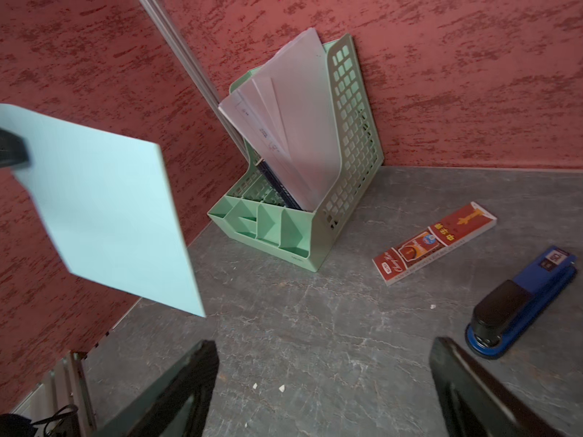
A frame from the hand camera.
Q1. How much length does the red packet located at column 472, row 220 have? I need it in millimetres. Use a full sentence.
A1. End to end, the red packet located at column 472, row 220 spans about 194 millimeters.

Q2. What is the Euclidean distance between the paper located at column 93, row 178 and the red packet located at column 472, row 220? I need it in millimetres. Use a full sentence.
A2. A string stretched from the paper located at column 93, row 178 to the red packet located at column 472, row 220 would measure 446 millimeters.

Q3. Tell me the distance from the viewpoint to the paper located at column 93, row 178. I need it in millimetres. Use a full sentence.
A3. The estimated depth of the paper located at column 93, row 178 from the camera is 135 millimeters.

